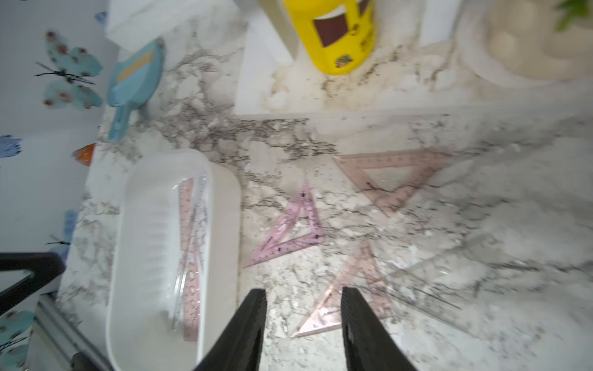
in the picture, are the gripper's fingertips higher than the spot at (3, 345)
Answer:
Yes
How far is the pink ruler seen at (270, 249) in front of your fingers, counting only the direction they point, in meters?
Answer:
Approximately 0.130 m
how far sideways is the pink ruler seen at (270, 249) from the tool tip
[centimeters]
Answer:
3.5 cm left
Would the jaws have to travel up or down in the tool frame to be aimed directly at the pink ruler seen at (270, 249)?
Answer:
Down
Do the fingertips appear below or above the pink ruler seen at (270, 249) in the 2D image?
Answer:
Below
